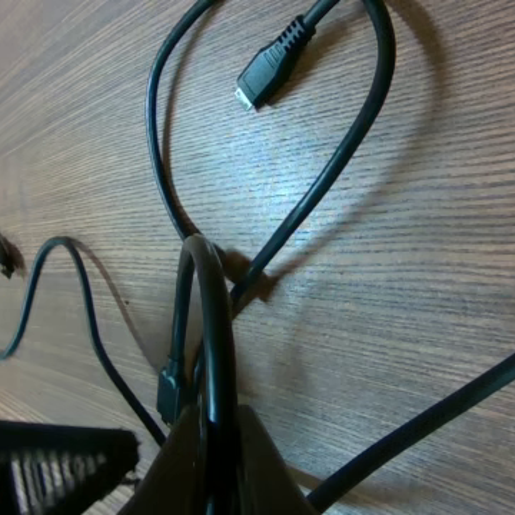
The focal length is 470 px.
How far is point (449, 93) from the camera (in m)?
0.151
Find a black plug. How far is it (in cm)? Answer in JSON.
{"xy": [265, 73], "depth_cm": 19.2}
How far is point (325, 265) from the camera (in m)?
0.189
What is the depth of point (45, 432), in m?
0.190
